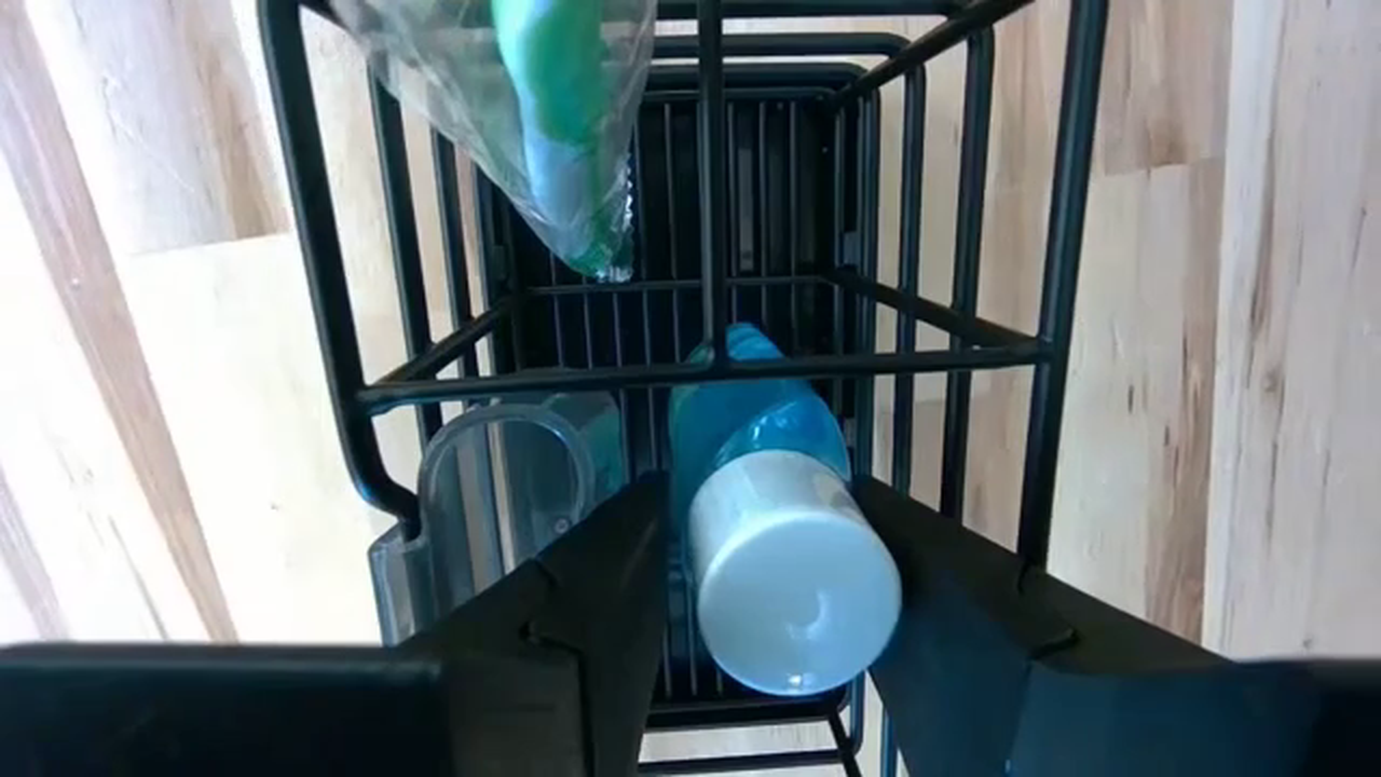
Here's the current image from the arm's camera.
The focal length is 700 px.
Operator: What's the grasp width for the white cap? (Unit: cm) No need to be exact.
Robot: Approximately 2 centimeters.
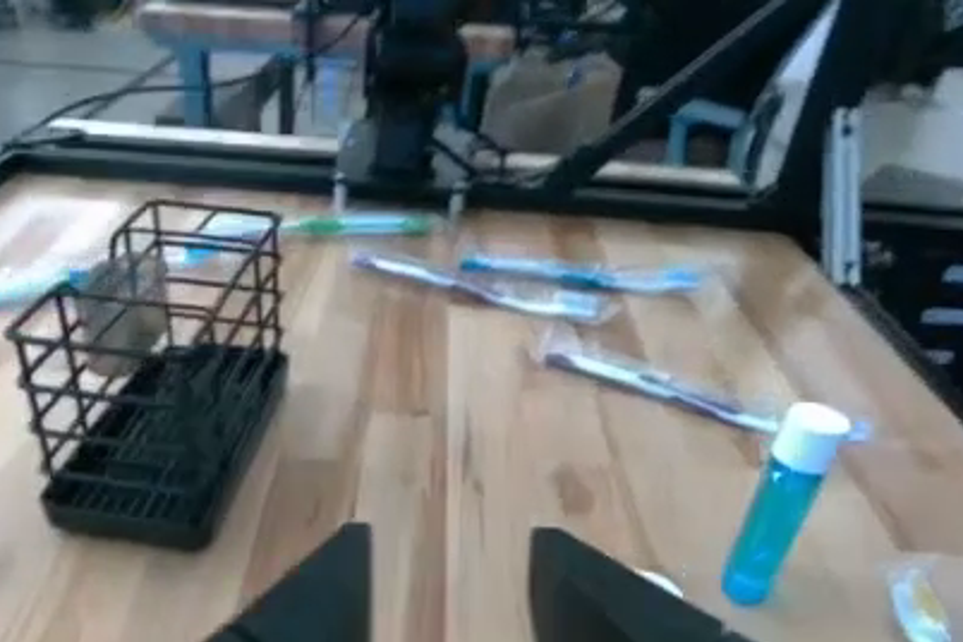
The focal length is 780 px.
Operator: What's the grasp width for the small blue bottle? (Unit: cm) No need to be exact.
Robot: Approximately 2 centimeters.
